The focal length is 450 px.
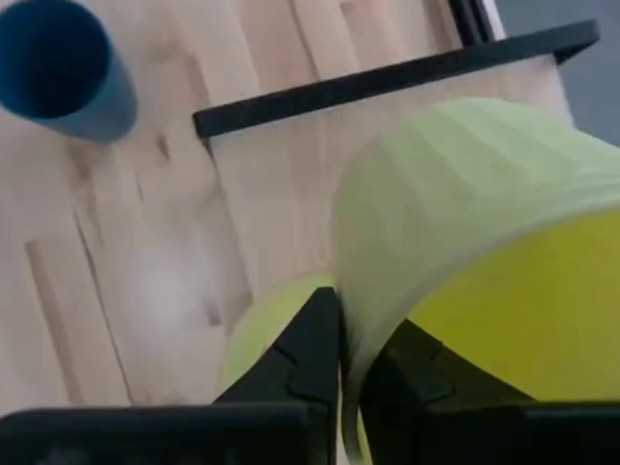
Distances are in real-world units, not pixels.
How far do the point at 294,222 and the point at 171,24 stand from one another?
252mm

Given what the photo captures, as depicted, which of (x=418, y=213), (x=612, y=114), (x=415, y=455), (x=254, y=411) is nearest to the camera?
(x=254, y=411)

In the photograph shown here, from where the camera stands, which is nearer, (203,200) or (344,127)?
(344,127)

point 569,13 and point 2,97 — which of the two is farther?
point 569,13

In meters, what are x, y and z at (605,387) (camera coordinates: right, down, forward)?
(0.080, 0.042, 0.122)

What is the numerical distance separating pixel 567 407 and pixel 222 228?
352 millimetres

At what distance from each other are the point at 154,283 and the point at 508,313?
11.71 inches

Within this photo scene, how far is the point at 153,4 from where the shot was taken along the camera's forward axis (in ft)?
1.249

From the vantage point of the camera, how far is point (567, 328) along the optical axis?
0.428ft

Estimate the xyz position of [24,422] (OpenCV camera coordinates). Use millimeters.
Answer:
(-22, 15, 35)

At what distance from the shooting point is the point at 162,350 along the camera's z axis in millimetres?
366

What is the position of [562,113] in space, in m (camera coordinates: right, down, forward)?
(0.142, -0.067, 0.253)

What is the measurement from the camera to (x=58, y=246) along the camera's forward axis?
0.363 m

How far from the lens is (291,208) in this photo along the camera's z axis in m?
0.233

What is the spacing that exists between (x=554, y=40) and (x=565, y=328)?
6.13 inches

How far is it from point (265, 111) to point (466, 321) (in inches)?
4.87

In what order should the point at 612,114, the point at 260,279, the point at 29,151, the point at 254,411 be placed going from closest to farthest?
1. the point at 254,411
2. the point at 260,279
3. the point at 29,151
4. the point at 612,114

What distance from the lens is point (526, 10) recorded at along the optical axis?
1313mm

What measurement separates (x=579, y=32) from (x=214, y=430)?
0.846 feet

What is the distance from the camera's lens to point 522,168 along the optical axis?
91 millimetres

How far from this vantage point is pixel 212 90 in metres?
0.382

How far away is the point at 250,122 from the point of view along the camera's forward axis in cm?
20.3

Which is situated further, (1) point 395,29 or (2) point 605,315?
(1) point 395,29
